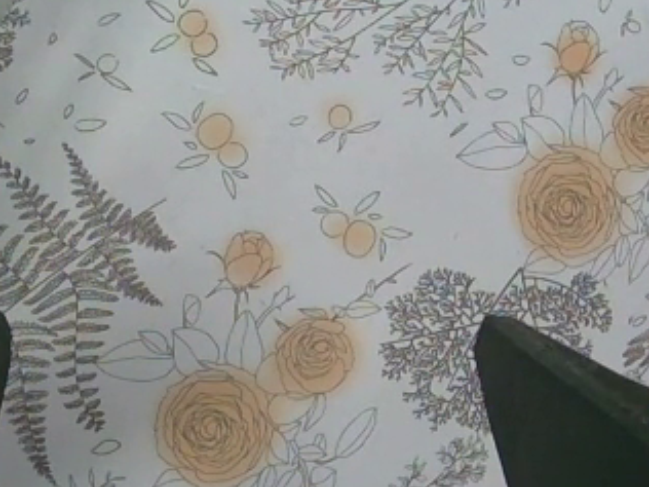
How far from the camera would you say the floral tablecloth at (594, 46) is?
Roughly 29.8 centimeters.

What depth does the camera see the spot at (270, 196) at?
Roughly 27.1 centimeters.

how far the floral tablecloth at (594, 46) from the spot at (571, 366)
Roughly 21.1 centimeters.

